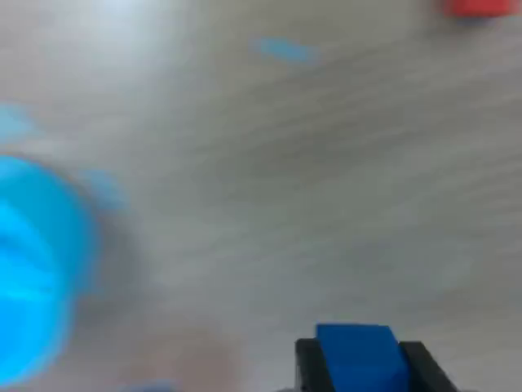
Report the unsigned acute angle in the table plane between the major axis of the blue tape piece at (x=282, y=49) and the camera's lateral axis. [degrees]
13
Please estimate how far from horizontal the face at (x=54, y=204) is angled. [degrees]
81
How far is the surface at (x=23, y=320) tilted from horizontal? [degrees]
88
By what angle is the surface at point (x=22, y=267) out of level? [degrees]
3
